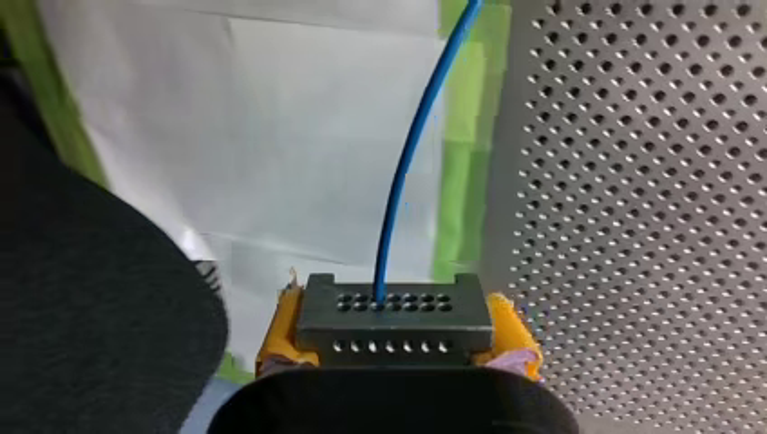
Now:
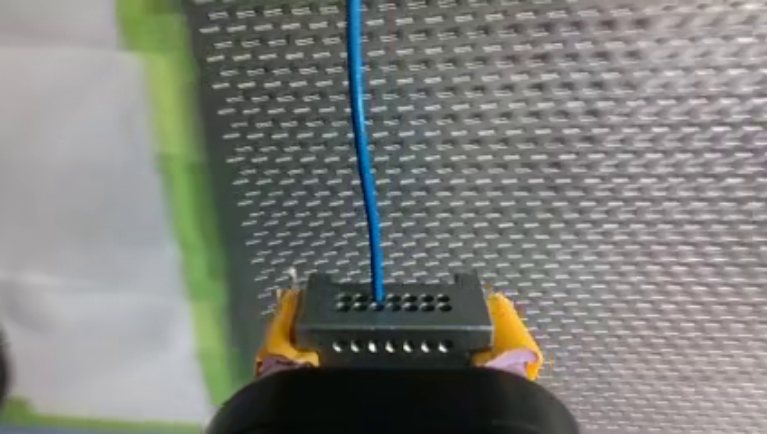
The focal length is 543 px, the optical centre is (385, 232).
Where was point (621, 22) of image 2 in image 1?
out of view
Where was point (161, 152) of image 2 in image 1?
[448, 138]
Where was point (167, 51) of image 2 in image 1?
[487, 40]
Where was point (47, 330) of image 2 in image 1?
[272, 296]
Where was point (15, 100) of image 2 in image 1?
[316, 80]
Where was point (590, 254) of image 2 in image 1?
out of view
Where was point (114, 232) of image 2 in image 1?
[373, 211]
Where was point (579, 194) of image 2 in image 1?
out of view
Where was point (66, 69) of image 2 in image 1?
[378, 54]
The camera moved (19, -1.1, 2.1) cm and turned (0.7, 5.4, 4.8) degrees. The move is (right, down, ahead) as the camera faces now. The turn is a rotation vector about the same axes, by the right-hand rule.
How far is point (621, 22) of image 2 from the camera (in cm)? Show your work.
Same point in image 1: out of view, so can't triangulate
Depth ≈ 35.6 cm
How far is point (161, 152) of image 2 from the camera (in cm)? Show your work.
Same point in image 1: (448, 138)
Lens distortion: small
Without the rotation = (448, 138) rotated by (-0.7, -5.4, -4.8) degrees = (389, 143)
Shift in x = 389 - 161 = 228 px
Pixels from centre = 389 - 385 = 4 px
Depth = (focal length · move right - pixels from centre · move ahead) / shift = (543 · 19 - 4 · 2.1) / 228 = (10317 - 8.4) / 228 = 10308.6 / 228 = 45.2 cm
